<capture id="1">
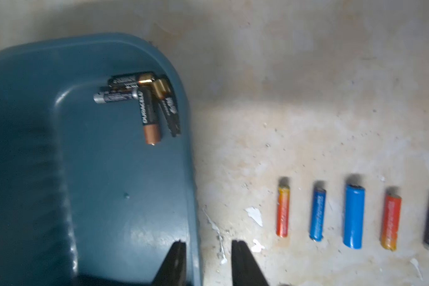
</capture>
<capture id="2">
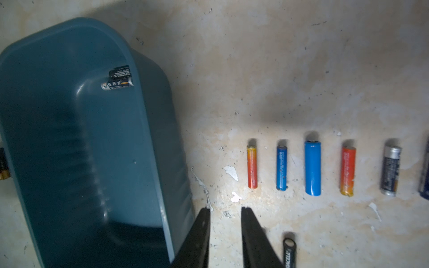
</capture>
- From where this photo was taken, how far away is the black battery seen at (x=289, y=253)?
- approx. 15.7 cm
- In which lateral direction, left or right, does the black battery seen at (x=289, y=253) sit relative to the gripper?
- right
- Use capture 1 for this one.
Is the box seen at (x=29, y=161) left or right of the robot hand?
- left
